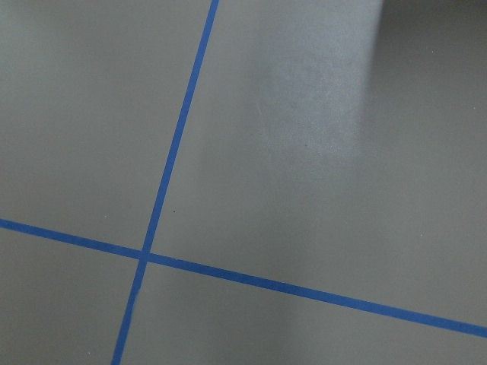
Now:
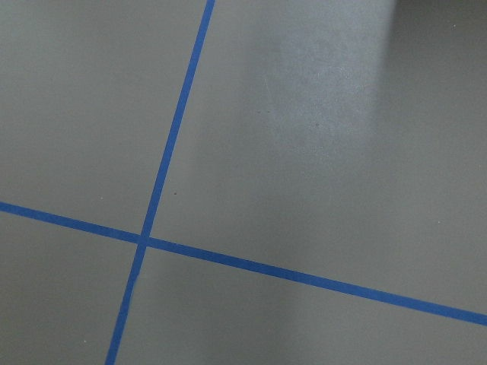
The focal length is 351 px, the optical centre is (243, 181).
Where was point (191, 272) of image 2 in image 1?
[189, 286]
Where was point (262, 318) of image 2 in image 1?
[256, 329]
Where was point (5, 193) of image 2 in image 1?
[14, 213]
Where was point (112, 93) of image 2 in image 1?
[114, 118]
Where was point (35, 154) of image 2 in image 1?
[42, 176]
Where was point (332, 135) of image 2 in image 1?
[321, 155]
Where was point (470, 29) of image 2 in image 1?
[446, 55]
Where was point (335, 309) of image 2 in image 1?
[325, 319]
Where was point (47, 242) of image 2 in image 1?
[53, 259]
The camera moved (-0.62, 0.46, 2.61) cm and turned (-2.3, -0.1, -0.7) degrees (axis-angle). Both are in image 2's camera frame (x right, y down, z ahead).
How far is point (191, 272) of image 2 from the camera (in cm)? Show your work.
In image 1: (189, 286)
Lens distortion: small
With the camera's turn undone = (189, 286) rotated by (2.3, 0.1, 0.7) degrees = (189, 270)
Shift in x = 189 − 191 = -2 px, too small to triangulate
Depth ≈ 37.2 cm
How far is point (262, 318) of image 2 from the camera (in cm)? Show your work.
In image 1: (256, 329)
Lens distortion: small
With the camera's turn undone = (256, 329) rotated by (2.3, 0.1, 0.7) degrees = (255, 313)
Shift in x = 255 − 262 = -7 px, too small to triangulate
Depth ≈ 35.9 cm
